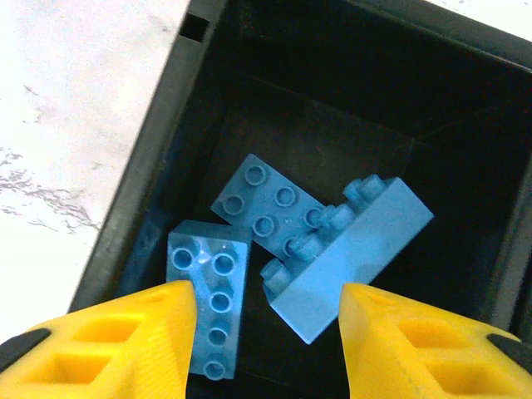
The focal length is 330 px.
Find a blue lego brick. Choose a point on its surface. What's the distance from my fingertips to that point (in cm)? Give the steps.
Where the fingertips would meet: pixel (268, 299), depth ≈ 9.5 cm
Blue lego brick: pixel (208, 253), depth ≈ 12.5 cm
Ahead = object depth - fingertip depth = 12.5 - 9.5 = 3.0 cm
Right of the fingertips ≈ -2.3 cm
Down from the fingertips ≈ -0.8 cm
Straight-line distance = √(ahead² + right² + down²) = √(3.0² + (-2.3)² + (-0.8)²) = 3.9 cm
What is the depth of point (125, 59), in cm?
16.7
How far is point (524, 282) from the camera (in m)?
0.10
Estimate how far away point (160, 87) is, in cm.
8.9
